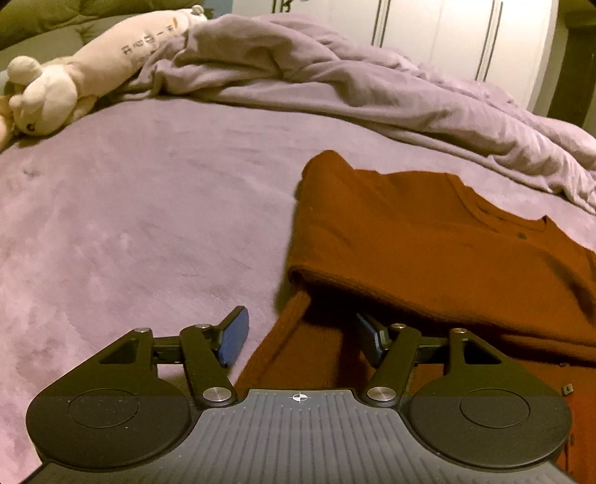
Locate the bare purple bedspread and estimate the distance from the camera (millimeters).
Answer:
(148, 208), 228 millimeters

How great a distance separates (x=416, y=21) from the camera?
134.5 centimetres

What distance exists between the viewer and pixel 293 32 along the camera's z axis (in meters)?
0.437

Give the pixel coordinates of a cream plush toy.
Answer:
(75, 86)

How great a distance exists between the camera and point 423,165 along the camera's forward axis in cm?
37.1

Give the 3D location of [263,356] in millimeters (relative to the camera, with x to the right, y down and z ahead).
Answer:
(-18, 53, 129)

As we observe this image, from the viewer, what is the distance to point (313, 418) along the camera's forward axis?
54mm

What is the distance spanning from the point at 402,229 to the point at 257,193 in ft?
0.453

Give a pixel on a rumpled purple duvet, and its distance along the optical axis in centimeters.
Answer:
(335, 82), 46.4 centimeters

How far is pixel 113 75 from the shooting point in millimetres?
428

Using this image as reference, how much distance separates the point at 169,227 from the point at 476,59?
2232 mm

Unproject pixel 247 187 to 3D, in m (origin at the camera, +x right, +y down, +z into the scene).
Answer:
(-0.051, -0.059, 0.269)

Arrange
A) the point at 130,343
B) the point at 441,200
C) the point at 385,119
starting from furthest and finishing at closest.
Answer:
the point at 385,119 → the point at 441,200 → the point at 130,343

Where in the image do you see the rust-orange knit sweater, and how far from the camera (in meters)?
[428,238], 0.209 meters

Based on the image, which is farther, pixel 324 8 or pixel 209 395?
pixel 324 8

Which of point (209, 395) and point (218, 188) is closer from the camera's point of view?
point (209, 395)

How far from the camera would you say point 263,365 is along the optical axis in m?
0.127

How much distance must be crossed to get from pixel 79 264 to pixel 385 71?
58.0 cm

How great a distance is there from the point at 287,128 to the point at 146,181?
23.2 centimetres

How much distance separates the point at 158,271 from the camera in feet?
0.586

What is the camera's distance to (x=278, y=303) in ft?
0.573
